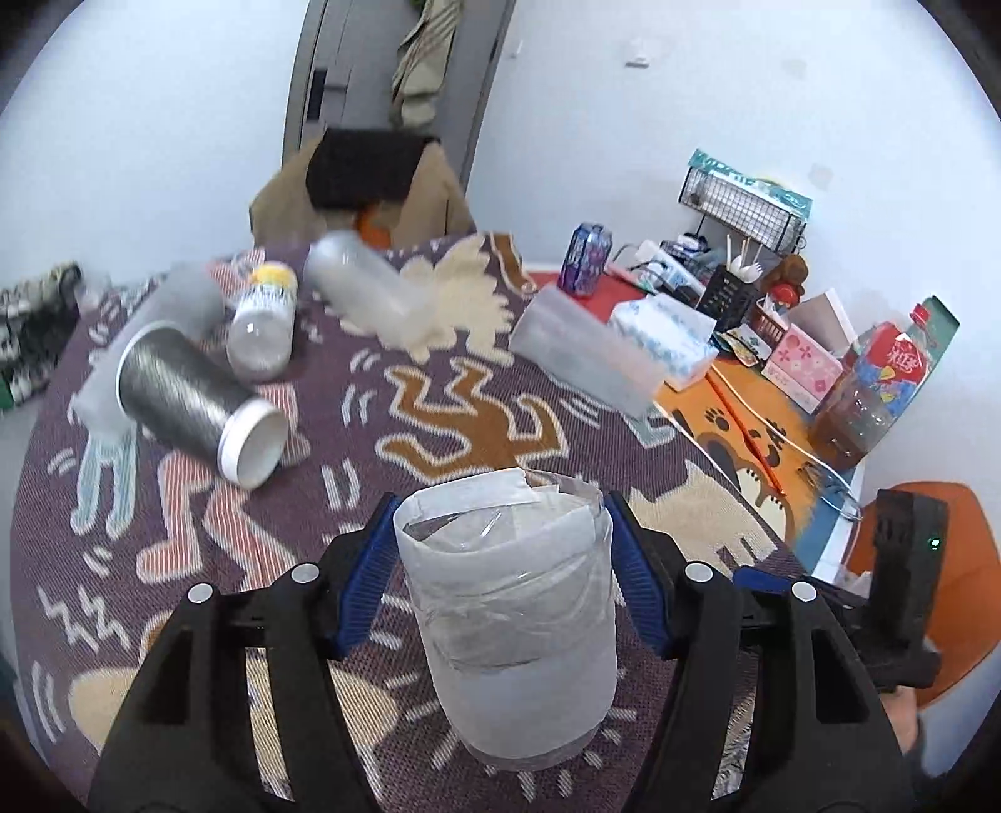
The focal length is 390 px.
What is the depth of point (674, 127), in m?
0.791
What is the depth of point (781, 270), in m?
0.601
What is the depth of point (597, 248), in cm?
54.3
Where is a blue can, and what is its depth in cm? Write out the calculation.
Pixel: (585, 257)
Edge pixels: (565, 254), (605, 267)
Size in pixels = √((605 − 565)² + (267 − 254)²) = 42 px
Real size ≈ 6.5 cm
Depth = focal length × real size / size in pixels = 390 × 6.5 / 42 = 60.4 cm
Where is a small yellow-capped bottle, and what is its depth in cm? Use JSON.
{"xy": [263, 319], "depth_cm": 28.8}
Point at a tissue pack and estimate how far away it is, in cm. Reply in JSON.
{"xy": [670, 332], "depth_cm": 46.1}
